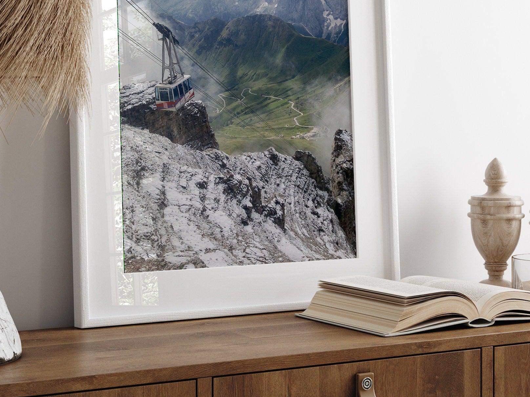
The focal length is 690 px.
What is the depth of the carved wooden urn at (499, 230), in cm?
151.9
